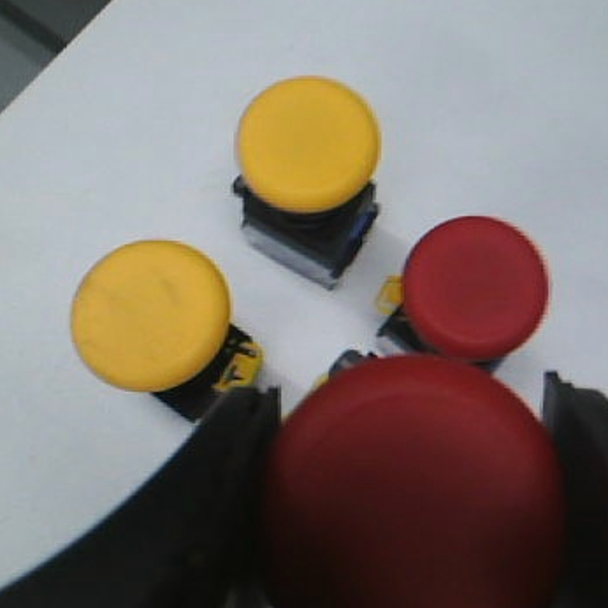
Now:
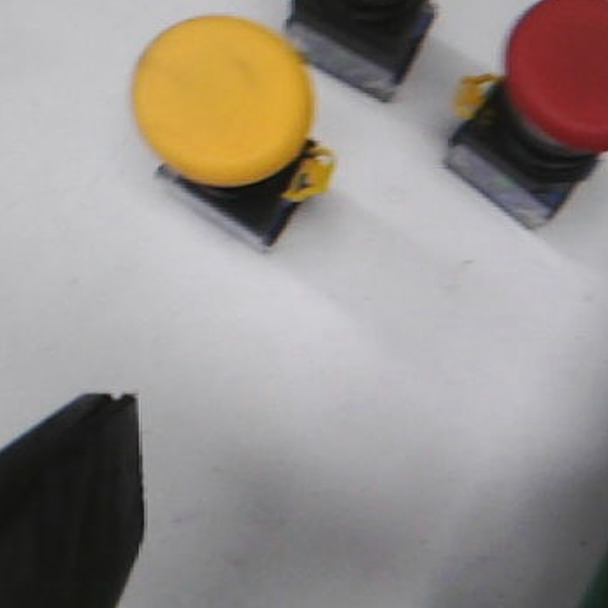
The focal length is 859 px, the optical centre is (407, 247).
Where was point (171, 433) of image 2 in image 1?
hidden
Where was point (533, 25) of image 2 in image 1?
[428, 248]
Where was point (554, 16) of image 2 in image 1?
[446, 241]
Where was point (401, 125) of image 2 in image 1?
[343, 310]
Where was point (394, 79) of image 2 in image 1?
[333, 274]
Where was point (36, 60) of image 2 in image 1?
[22, 254]
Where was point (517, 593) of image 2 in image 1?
out of view
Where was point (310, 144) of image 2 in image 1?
[241, 340]
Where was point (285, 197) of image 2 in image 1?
[215, 388]
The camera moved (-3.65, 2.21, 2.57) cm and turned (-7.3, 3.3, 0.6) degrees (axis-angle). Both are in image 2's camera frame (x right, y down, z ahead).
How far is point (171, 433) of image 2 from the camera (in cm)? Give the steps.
In image 1: hidden, so can't triangulate
Depth by eye ≈ 23.8 cm
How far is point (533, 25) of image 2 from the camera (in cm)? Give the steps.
In image 1: (428, 248)
Lens distortion: small
With the camera's turn undone = (428, 248) rotated by (7.3, -3.3, -0.6) degrees = (378, 138)
Shift in x = 378 - 533 = -155 px
Pixels from centre = 378 - 407 = -29 px
Depth = (focal length * move right - pixels from centre * move ahead) / shift = (859 * (-3.65) - (-29) * 2.57) / (-155) = (-3135.35 - (-74.53)) / (-155) = -3060.82 / (-155) = 19.7 cm
